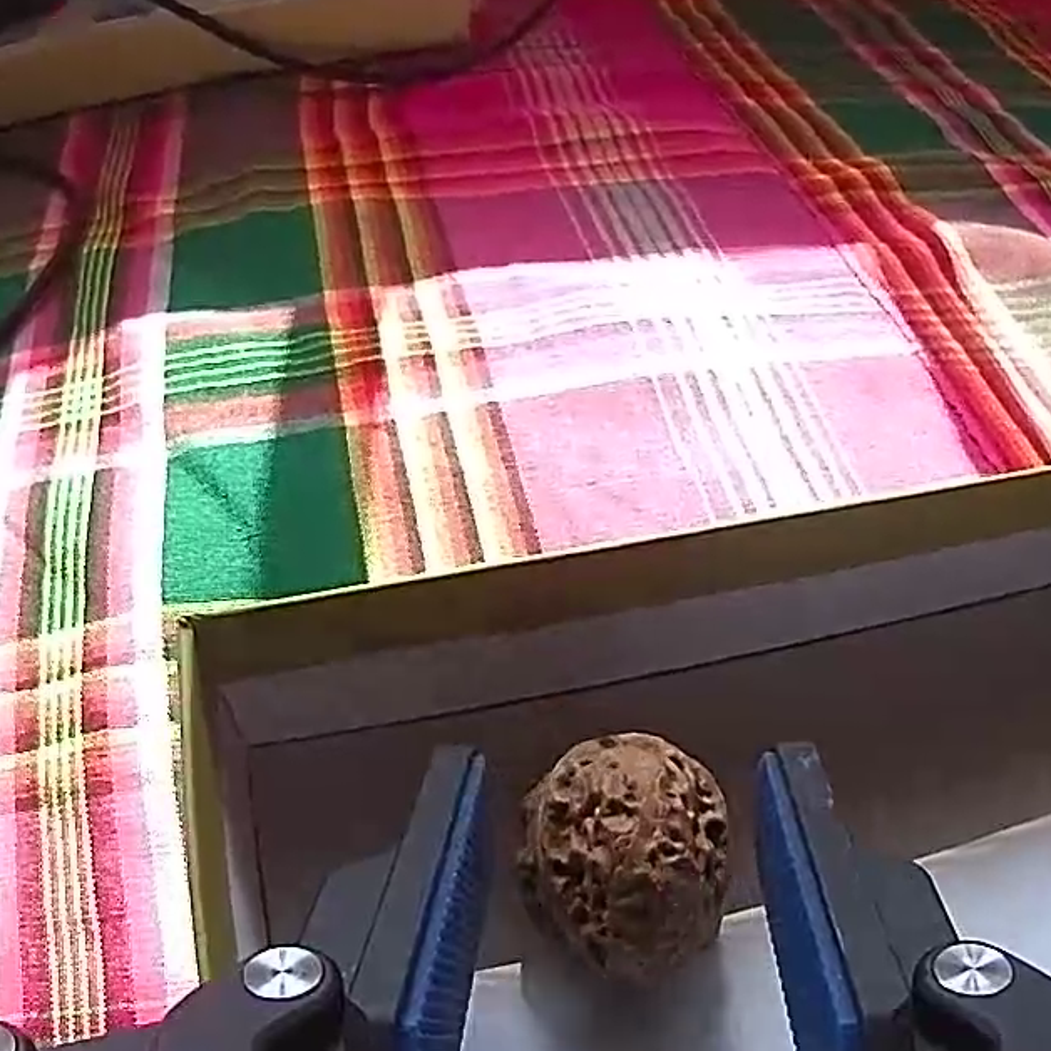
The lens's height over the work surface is 145 mm.
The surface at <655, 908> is 24 mm above the work surface.
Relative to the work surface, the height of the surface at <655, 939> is 20 mm.
